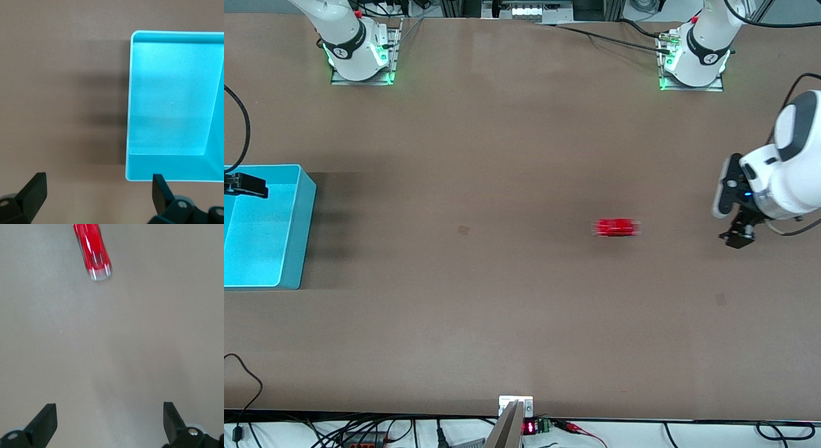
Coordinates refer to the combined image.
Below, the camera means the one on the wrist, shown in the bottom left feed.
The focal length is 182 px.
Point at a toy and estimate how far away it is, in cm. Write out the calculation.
Location: (92, 251)
Edges: (82, 253), (104, 246)
Span in the image = sqrt((104 - 82)^2 + (253 - 246)^2) = 23 px
Physical span ≈ 4.4 cm
Distance from the camera = focal length * physical span / span in the image = 182 * 4.4 / 23 = 34.8 cm
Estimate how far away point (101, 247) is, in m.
0.336
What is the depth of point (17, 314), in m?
0.346
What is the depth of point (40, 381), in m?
0.355
